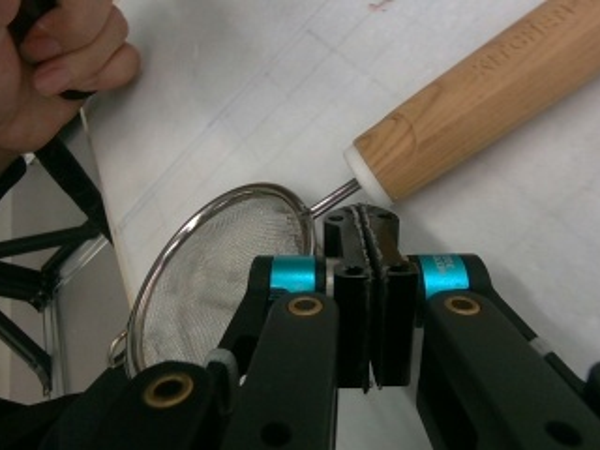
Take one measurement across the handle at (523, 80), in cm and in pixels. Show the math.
Real size ≈ 2.2 cm
Endpoints: (494, 37), (544, 110)
Size in the image = √((544 − 494)² + (110 − 37)²) = 88 px
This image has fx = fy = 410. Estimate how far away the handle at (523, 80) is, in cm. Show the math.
Depth = focal length × real size ÷ size in the image = 410 × 2.2 ÷ 88 = 10.3 cm
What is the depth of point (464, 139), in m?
0.099
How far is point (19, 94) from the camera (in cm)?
19.5
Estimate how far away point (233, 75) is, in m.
0.182
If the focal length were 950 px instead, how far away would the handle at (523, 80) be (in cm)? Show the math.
Depth = focal length × real size ÷ size in the image = 950 × 2.2 ÷ 88 = 23.8 cm
